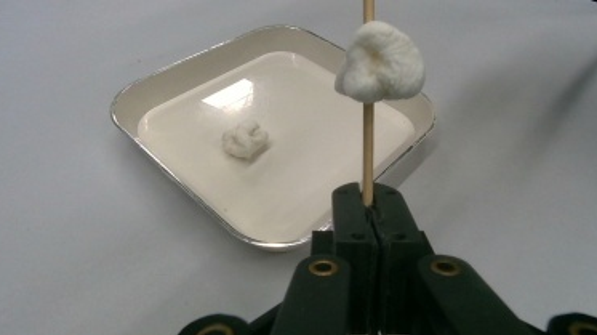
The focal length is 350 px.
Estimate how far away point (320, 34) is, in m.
0.297
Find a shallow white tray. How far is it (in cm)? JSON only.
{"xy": [261, 77], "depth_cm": 24.7}
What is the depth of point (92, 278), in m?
0.151
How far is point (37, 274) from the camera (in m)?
0.150
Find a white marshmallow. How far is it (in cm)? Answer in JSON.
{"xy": [381, 74], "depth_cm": 8.7}
